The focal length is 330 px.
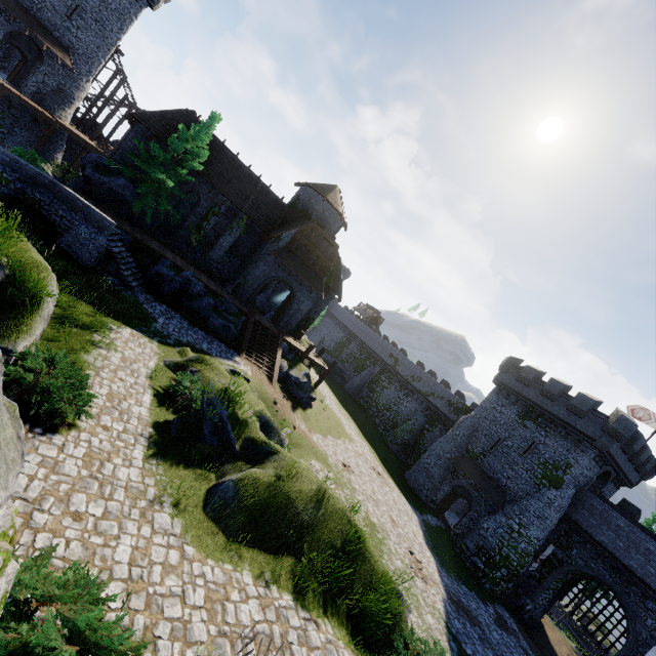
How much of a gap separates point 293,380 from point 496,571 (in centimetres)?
2169

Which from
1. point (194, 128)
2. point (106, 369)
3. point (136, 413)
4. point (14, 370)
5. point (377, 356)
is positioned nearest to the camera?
point (14, 370)

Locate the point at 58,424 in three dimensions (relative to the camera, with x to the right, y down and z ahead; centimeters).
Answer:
(-600, 216, 732)

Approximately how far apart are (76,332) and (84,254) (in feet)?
24.2

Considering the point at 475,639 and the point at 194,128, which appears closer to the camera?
the point at 475,639

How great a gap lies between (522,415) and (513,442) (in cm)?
269

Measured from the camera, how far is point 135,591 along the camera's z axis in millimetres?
5477

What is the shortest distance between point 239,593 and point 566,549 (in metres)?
31.2

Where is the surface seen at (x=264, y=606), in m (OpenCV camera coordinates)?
(-1.31, 5.80, 6.84)

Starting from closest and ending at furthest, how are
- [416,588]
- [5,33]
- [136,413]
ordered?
[136,413] < [416,588] < [5,33]

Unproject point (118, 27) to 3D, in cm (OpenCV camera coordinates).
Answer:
(-1959, -2812, 3066)

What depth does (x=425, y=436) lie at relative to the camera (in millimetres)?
40281

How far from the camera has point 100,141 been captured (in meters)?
41.3

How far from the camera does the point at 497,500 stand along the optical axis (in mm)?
27844

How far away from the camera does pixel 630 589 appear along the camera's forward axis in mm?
22953

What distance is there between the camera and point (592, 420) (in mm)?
26547

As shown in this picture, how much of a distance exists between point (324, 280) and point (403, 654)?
24.5 m

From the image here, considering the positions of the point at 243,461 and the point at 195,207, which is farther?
the point at 195,207

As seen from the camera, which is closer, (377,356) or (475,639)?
(475,639)

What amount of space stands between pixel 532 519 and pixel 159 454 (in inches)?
1158

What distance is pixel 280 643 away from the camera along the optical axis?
638 centimetres

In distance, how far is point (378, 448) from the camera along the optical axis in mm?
36688

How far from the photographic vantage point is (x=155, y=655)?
16.1 feet
